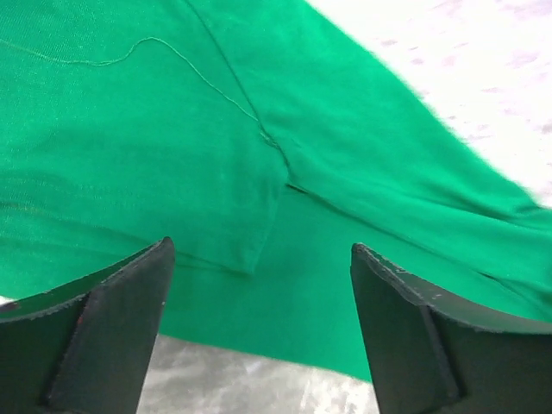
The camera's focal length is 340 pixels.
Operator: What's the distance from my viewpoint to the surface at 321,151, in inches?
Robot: 8.9
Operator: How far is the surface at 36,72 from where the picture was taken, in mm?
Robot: 161
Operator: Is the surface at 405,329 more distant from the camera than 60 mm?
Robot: Yep.
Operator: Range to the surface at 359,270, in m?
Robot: 0.135
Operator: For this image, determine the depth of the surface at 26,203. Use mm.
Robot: 164
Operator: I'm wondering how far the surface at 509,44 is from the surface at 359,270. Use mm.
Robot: 305
